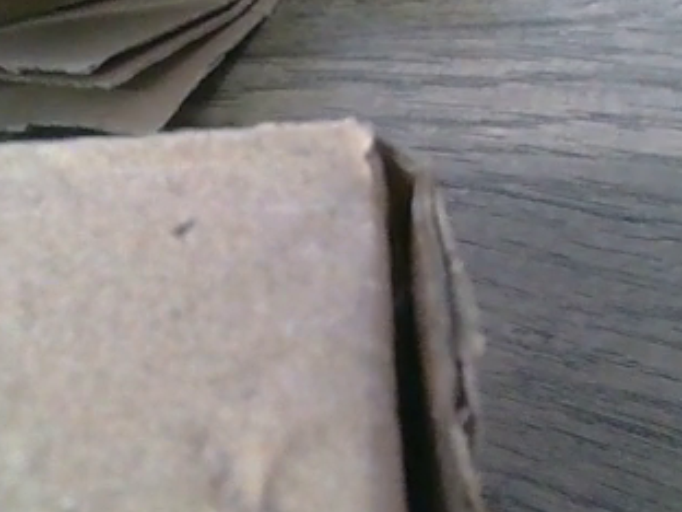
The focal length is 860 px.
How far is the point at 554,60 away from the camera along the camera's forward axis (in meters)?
0.20

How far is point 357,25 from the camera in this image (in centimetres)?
25.3

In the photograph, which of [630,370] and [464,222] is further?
[464,222]

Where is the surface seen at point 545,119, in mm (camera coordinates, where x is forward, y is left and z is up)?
(195, -47, 31)

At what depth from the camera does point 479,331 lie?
0.17 metres

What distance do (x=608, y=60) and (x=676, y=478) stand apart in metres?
0.10

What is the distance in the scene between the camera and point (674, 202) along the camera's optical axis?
0.17 metres

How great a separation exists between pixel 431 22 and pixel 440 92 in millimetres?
27

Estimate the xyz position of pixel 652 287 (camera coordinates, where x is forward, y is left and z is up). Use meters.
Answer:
(0.160, -0.060, -0.006)

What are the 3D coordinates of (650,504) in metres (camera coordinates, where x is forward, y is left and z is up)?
(0.140, -0.052, -0.042)

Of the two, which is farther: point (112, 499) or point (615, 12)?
point (615, 12)

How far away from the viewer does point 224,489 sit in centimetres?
5.5

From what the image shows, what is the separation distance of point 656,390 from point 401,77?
0.380 ft

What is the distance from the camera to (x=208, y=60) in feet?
0.87

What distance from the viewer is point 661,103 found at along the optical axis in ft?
0.59

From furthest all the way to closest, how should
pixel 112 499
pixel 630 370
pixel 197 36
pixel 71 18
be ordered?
pixel 71 18 → pixel 197 36 → pixel 630 370 → pixel 112 499

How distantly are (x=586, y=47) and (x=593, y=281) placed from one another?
64 millimetres

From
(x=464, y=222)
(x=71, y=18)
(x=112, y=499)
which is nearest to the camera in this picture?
(x=112, y=499)

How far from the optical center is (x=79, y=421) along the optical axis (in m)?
0.06

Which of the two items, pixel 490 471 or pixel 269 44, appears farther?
pixel 269 44

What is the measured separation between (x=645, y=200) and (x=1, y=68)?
203 mm

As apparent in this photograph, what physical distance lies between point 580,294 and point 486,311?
2.0cm

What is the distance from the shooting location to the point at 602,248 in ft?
0.56
